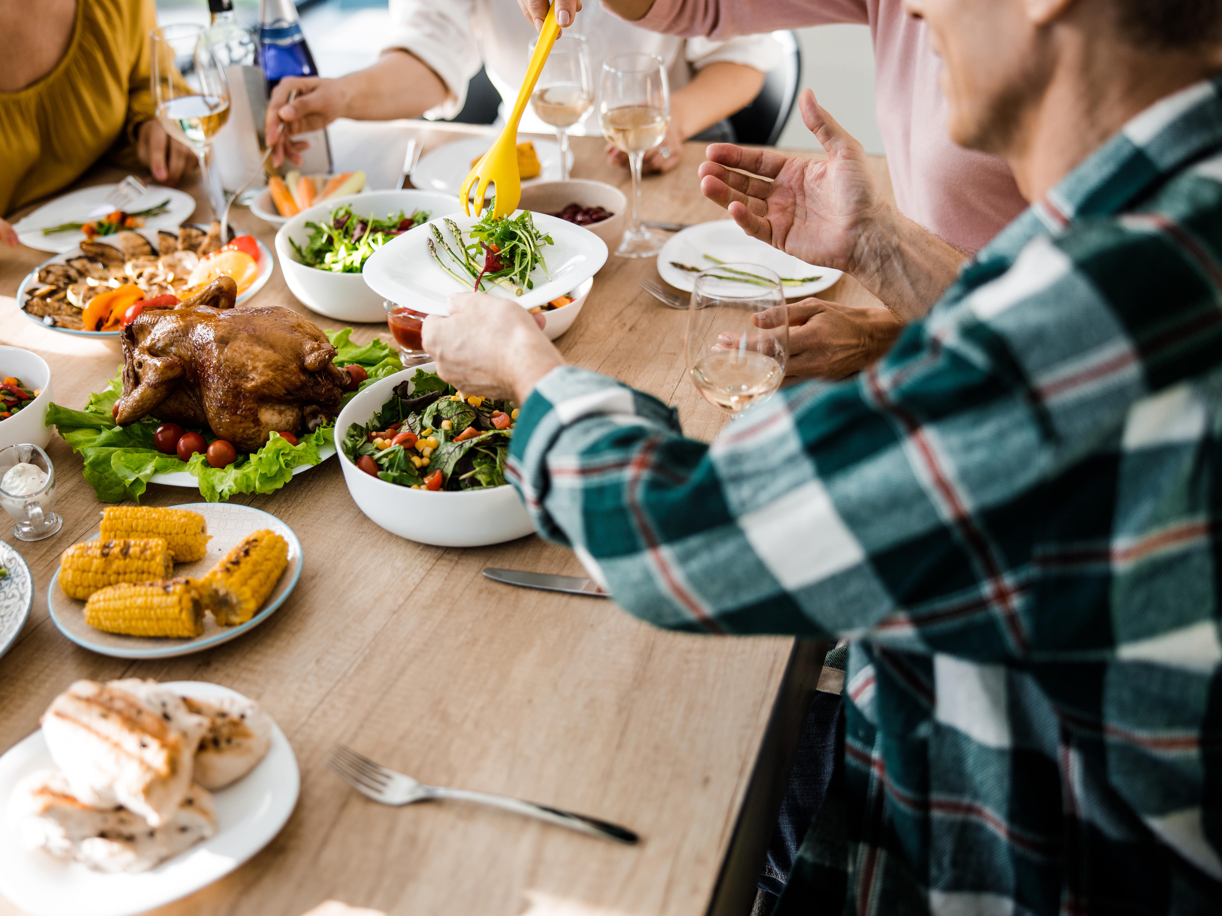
Depth reading at the plate of corn on the cob at column 173, row 577? Report lengths in millimetres. Leave out the unit. Answer: 931
How far do you reckon the silver fork at column 418, row 792 is from the white square plate at column 434, row 283? Report lengths in millimetres. Leave out the unit. Answer: 484
Need to know if the white serving platter at column 113, row 242 is further from the camera than the silver fork at column 418, row 792. Write 1 for yes and 0 for no. Answer: 1
As seen in the photo, which lies farther from the camera: pixel column 125, row 466 or pixel column 111, row 645? Answer: pixel column 125, row 466
Guess how far the white square plate at column 434, row 283 is from the lens. Report lengths in millimetres. Leave out the unit. Answer: 1083
